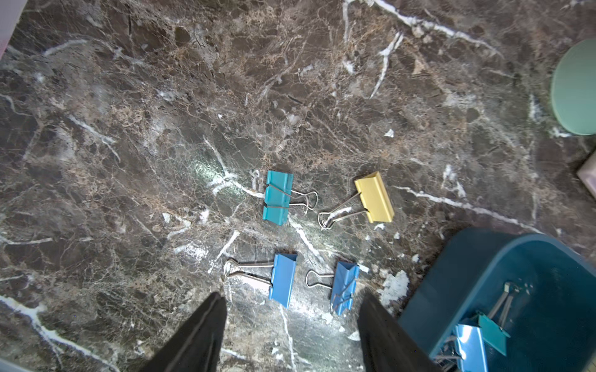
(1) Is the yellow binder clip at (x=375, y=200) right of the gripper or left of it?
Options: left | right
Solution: right
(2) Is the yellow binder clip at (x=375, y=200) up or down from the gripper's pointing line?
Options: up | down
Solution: down
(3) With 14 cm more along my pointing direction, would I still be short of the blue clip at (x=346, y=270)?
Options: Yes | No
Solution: No
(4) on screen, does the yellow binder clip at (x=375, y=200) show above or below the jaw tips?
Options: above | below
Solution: above
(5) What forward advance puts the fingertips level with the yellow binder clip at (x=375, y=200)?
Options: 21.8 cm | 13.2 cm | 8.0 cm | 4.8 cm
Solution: 13.2 cm
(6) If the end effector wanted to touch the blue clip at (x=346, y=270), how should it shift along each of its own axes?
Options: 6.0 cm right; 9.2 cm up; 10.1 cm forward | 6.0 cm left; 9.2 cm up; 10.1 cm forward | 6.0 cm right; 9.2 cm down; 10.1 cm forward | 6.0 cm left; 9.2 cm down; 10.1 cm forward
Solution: 6.0 cm right; 9.2 cm down; 10.1 cm forward
